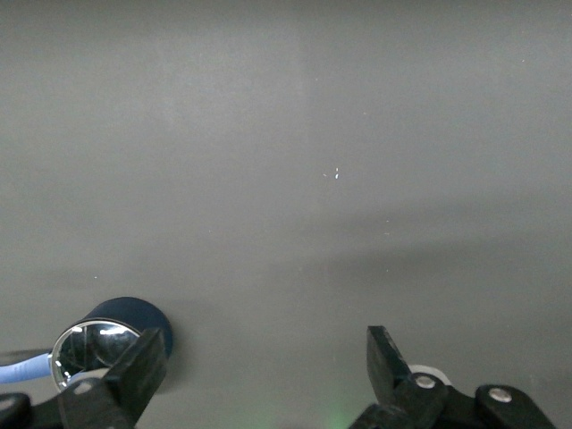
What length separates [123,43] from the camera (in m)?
0.51

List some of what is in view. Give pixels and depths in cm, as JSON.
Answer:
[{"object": "dark blue pot", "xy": [107, 340], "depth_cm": 54.0}]

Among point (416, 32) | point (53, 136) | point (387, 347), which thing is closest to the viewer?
point (387, 347)

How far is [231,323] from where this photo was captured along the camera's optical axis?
61.6 centimetres

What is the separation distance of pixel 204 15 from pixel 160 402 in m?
0.68

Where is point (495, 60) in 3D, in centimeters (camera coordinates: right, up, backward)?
(30.5, 23.4, -50.7)

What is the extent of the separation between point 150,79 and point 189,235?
0.817 feet

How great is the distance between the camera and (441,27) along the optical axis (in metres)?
0.50

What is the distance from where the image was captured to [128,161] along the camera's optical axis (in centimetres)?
55.1

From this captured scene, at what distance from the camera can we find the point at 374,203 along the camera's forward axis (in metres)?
0.56

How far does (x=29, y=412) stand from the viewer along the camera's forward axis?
9.9cm

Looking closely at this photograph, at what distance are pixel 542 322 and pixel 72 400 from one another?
73.3 cm

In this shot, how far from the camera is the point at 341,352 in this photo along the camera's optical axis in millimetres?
626

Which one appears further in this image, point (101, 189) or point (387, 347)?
point (101, 189)

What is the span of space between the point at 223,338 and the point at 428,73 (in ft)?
1.81

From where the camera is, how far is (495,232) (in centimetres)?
57.0

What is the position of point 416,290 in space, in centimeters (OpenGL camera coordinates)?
(22.1, -12.4, -59.6)

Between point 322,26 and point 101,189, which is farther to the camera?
point 101,189
